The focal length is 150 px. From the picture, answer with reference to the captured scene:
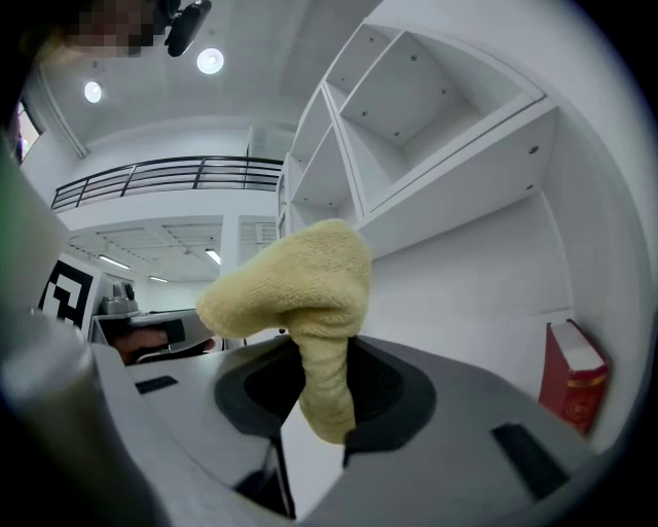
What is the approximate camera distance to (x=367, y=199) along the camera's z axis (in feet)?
0.833

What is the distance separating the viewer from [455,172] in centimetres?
13.1

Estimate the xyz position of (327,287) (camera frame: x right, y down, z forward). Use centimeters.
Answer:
(-0.1, 1.2, 6.6)

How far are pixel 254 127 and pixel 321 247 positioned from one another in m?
4.338

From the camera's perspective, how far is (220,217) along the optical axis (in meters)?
1.885

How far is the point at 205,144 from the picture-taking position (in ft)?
7.439

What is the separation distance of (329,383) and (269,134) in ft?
14.487

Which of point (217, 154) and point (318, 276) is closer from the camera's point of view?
point (318, 276)

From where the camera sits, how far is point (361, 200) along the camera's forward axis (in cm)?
26.0

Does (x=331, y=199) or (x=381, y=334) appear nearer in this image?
(x=381, y=334)

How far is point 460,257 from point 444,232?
0.076m

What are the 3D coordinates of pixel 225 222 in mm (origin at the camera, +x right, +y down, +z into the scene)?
(-1403, -487, 1847)

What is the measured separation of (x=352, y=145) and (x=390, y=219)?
0.616 feet

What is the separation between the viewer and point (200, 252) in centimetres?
306.4

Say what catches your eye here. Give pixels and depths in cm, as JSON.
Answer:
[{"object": "cloth", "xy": [299, 300], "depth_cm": 6.6}]

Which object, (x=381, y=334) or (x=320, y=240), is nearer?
(x=320, y=240)

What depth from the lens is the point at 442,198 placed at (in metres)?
0.184

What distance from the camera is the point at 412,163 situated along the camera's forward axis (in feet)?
1.282
